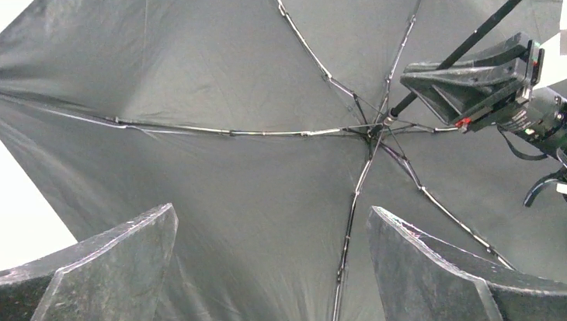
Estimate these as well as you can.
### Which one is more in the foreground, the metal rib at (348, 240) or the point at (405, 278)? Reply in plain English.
Out of the metal rib at (348, 240) and the point at (405, 278), closest to the camera is the point at (405, 278).

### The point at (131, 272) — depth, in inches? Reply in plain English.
Along the camera's viewing axis, the point at (131, 272) is 4.1 inches out.

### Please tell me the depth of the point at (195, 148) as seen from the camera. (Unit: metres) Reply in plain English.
Relative to the camera, the point at (195, 148) sits at a depth of 0.466 metres.

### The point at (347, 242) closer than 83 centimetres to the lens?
yep

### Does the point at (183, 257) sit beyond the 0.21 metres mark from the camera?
yep

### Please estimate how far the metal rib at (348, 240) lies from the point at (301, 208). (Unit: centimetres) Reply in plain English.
The estimated distance from the point at (301, 208) to the metal rib at (348, 240) is 7.5 centimetres.

